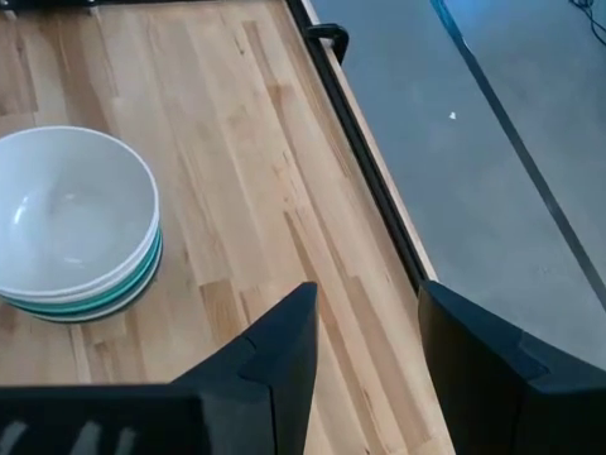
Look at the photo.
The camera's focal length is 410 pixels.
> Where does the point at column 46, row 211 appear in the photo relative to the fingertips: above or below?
above
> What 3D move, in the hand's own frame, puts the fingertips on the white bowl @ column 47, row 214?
left 27.2 cm; down 6.2 cm; forward 25.7 cm
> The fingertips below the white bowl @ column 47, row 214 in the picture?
yes
